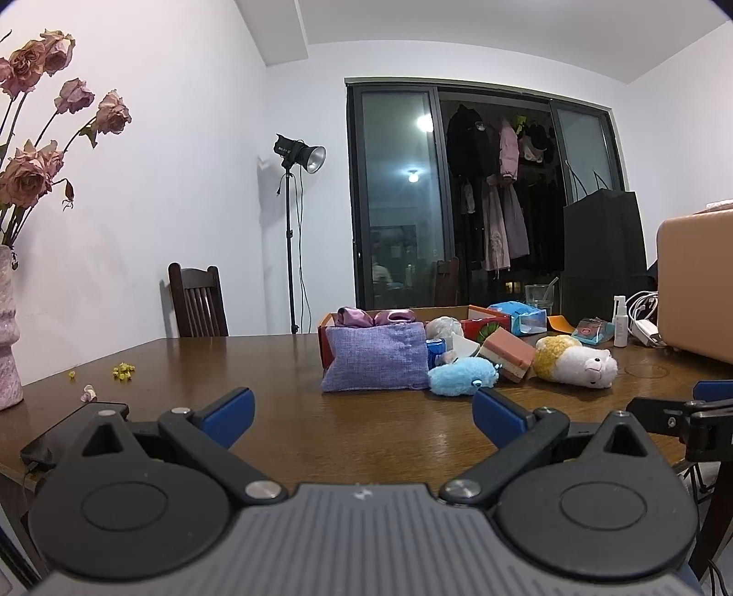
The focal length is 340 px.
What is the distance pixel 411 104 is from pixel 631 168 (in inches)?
77.56

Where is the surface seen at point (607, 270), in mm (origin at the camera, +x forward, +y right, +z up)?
(619, 536, 80)

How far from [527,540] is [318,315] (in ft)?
7.072

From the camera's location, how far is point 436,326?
497 millimetres

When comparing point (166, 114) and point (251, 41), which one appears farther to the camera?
point (251, 41)

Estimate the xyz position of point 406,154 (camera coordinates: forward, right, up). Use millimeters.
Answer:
(2243, 289, 1068)

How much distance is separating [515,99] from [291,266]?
2.208 meters

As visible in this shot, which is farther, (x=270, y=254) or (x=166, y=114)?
(x=270, y=254)

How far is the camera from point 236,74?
1.505 m

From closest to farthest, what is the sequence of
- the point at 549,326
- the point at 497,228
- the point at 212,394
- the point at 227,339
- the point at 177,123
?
1. the point at 212,394
2. the point at 549,326
3. the point at 227,339
4. the point at 177,123
5. the point at 497,228

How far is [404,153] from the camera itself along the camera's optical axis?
2.241 meters

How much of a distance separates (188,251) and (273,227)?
1.031 metres

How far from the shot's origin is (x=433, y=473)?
0.231 metres

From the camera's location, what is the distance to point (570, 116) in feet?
7.074

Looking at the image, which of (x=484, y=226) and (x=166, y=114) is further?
(x=484, y=226)

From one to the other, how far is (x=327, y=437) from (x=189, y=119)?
52.02 inches

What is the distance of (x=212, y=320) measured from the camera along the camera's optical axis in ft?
4.131

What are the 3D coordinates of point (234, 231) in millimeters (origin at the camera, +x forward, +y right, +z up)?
(1666, -679, 388)

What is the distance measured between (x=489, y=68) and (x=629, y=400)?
2.717 metres

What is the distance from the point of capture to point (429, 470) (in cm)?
23.6

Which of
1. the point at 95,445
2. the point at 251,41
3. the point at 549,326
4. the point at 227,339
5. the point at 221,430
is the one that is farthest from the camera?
the point at 251,41

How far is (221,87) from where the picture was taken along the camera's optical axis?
1.328 meters

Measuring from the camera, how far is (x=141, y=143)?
2.566 ft
